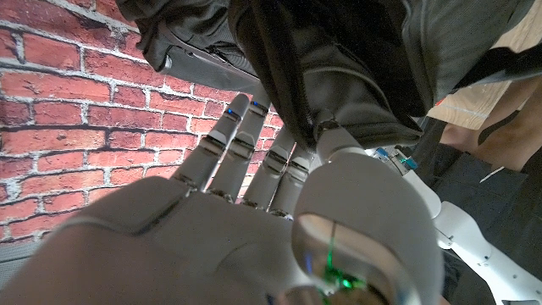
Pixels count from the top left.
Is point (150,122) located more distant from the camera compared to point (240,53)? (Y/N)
Y
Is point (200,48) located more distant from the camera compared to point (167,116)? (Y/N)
N
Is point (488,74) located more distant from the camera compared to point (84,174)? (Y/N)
N
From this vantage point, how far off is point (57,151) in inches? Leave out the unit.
20.7
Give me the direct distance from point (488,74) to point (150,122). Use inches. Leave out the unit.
31.1
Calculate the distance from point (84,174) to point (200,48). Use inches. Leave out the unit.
25.2
